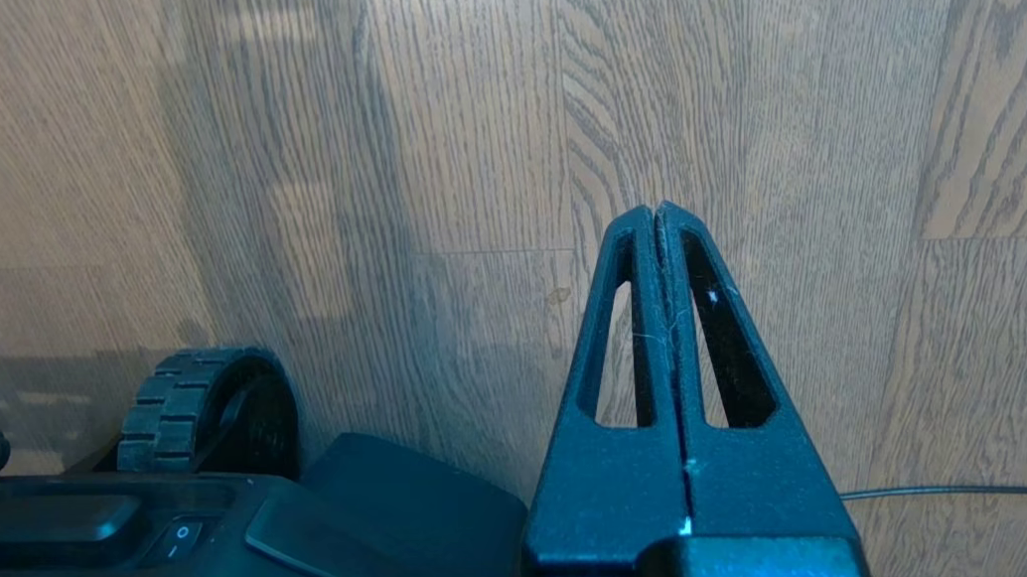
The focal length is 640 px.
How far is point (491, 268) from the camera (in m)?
0.499
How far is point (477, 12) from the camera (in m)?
0.421
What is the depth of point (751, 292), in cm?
49.4
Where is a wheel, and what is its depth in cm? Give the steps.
Pixel: (210, 421)
Edge pixels: (133, 408), (296, 412)
Size in pixels = sqrt((296 - 133)^2 + (412 - 408)^2) = 163 px
Actual size ≈ 11.9 cm
Distance from the camera = focal length * actual size / size in pixels = 640 * 11.9 / 163 = 46.7 cm
